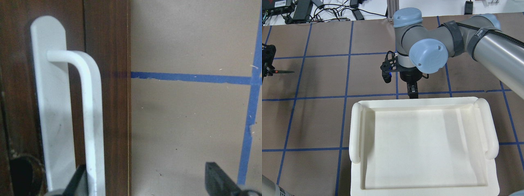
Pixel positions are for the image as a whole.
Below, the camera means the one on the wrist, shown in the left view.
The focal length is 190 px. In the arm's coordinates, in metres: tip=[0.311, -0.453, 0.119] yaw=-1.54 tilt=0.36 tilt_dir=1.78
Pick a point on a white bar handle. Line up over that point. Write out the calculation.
White bar handle: at (92, 122)
Spot straight below the gripper: (169, 125)
Offset right in the picture ≈ -0.025 m
Offset up in the picture ≈ 0.049 m
Picture right, in the arm's axes = (cos(yaw), sin(yaw)) = (cos(-1.54), sin(-1.54)) = (0.031, -1.000)
Picture up, in the arm's axes = (-sin(yaw), cos(yaw)) = (1.000, 0.031)
Move = offset right · picture right + offset up · picture up = -0.025 · (0.031, -1.000) + 0.049 · (1.000, 0.031) = (0.048, 0.027) m
New position = tip + move = (0.311, -0.453) + (0.048, 0.027) = (0.359, -0.426) m
Distance to move = √(0.048² + 0.027²) = 0.055 m
Lined up before the move (within 0.02 m)? 0.055 ≥ 0.02, so no
